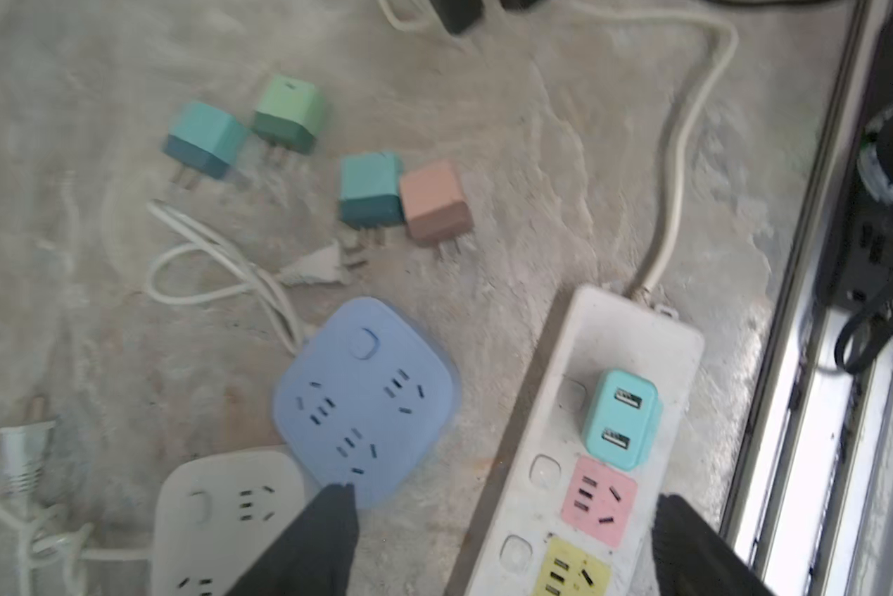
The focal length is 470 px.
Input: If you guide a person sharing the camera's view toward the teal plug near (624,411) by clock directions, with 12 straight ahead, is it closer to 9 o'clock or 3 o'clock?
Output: 3 o'clock.
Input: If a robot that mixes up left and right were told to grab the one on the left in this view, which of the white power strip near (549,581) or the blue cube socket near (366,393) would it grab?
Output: The white power strip.
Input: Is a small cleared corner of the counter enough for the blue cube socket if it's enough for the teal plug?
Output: No.
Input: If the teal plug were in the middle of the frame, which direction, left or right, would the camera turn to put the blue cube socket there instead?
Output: Left.
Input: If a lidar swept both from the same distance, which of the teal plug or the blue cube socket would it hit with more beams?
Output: The blue cube socket.
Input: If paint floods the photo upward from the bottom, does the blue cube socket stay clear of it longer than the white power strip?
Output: Yes.
